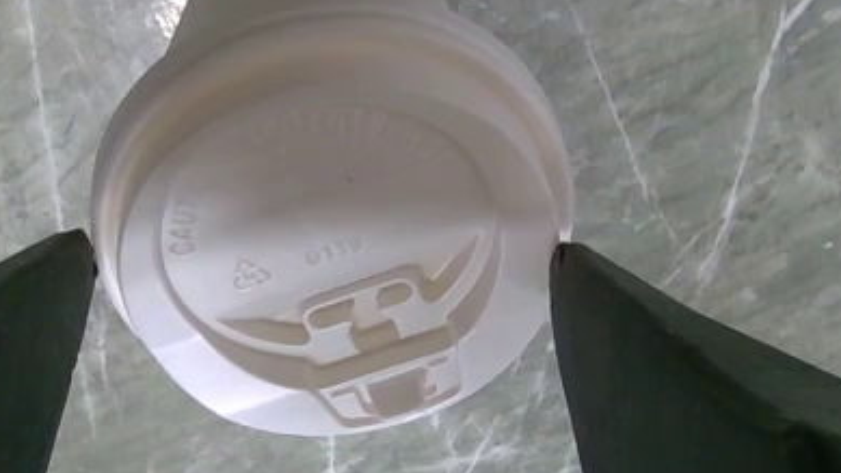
> How far is the white cup at x=334, y=208 laterally from where the fingertips are? [cm]
0.3 cm right
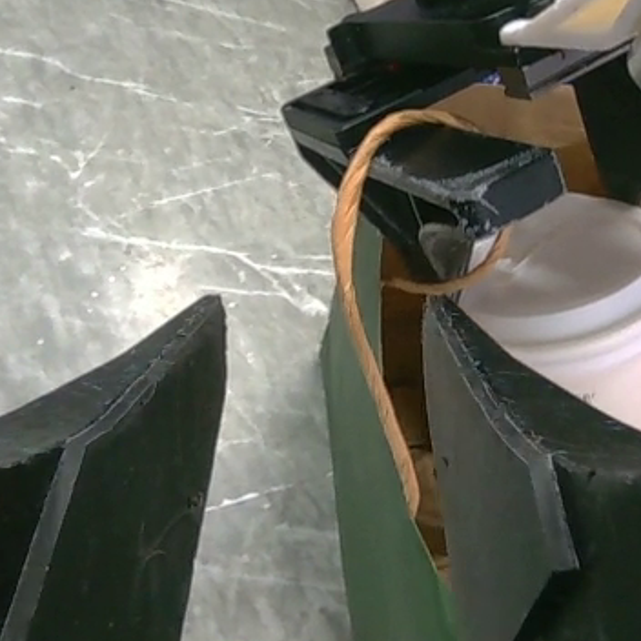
> How far is the white-lidded cup at x=587, y=295 laterally from where the fingertips are? [cm]
7.8 cm right
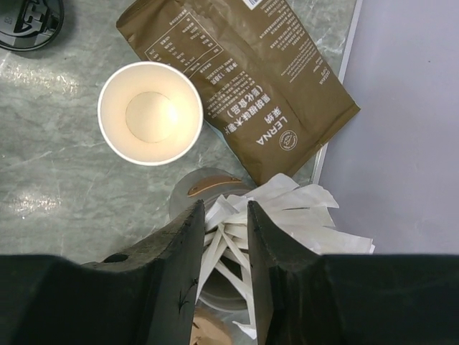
> How far is the white cup at x=150, y=113 laterally from where the fingertips are? [cm]
9.7 cm left
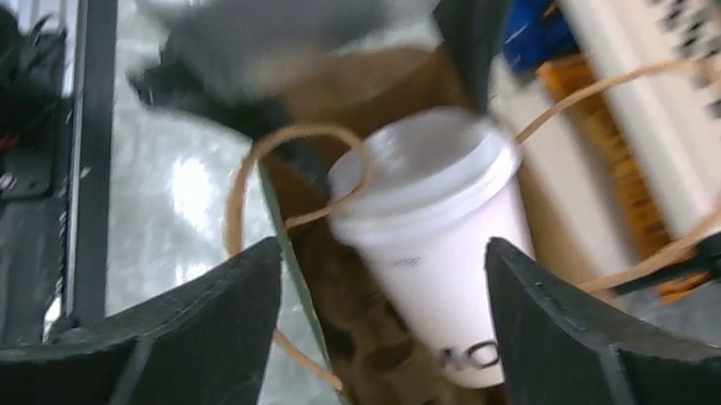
> How far is the white-lidded cup at x=442, y=195 laterally from where the fingertips are? [cm]
2.1 cm right
